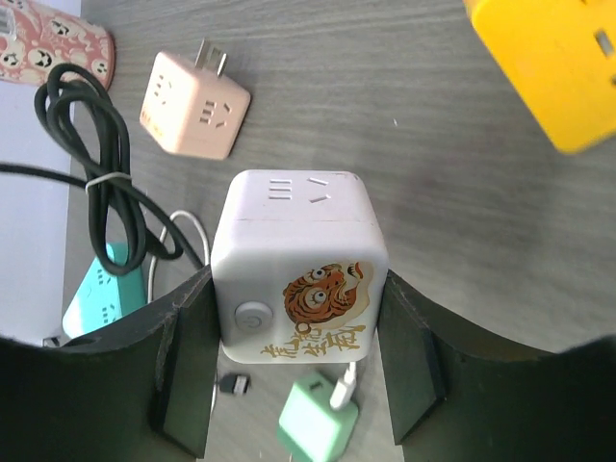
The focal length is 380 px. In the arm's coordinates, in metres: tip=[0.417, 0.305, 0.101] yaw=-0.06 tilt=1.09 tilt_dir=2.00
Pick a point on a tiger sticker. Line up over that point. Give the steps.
Tiger sticker: pixel (322, 304)
Going straight down, the gripper lands at: (401, 266)
Gap right in the picture ≈ 0.020 m (measured parallel to the ground, though from here the point appears left of the landing spot)
Gap up in the picture ≈ -0.007 m
Picture right, in the arm's axes = (cos(yaw), sin(yaw)) = (cos(-0.06), sin(-0.06)) = (0.998, -0.060)
Picture up, in the arm's axes = (-sin(yaw), cos(yaw)) = (0.060, 0.998)
Move = gap right * picture right + gap up * picture up = 0.020 * (0.998, -0.060) + (-0.007) * (0.060, 0.998) = (0.020, -0.008) m
Target = tip + move = (0.417, 0.305) + (0.020, -0.008) = (0.437, 0.297) m
Distance to move = sqrt(0.020^2 + (-0.008)^2) = 0.022 m
Lined up before moving (within 0.02 m)? 0.022 >= 0.02, so no
